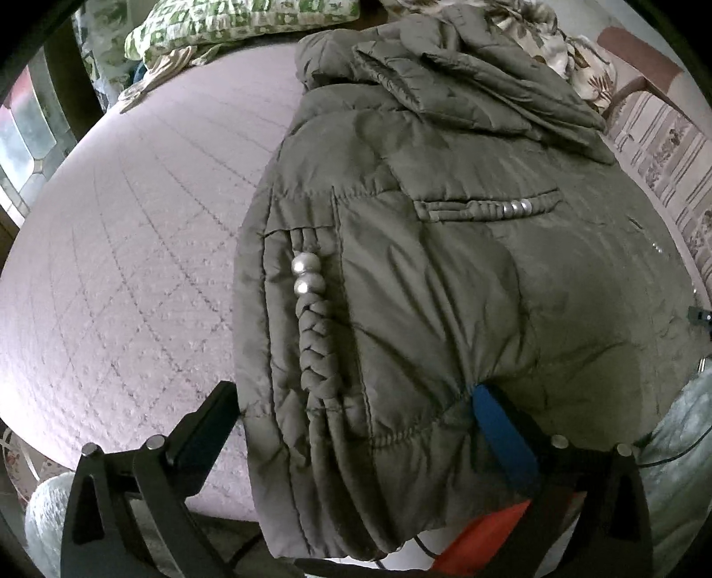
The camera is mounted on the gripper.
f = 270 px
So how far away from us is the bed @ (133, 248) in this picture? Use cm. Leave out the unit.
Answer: 12.9
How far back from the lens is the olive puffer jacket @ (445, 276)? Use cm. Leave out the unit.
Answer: 10.6
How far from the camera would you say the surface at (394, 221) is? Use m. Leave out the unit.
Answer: 0.112
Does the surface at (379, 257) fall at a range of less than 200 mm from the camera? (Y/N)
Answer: Y
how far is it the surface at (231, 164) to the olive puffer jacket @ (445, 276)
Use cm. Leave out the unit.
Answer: 16.8
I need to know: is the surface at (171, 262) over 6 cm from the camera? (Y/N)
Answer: Y
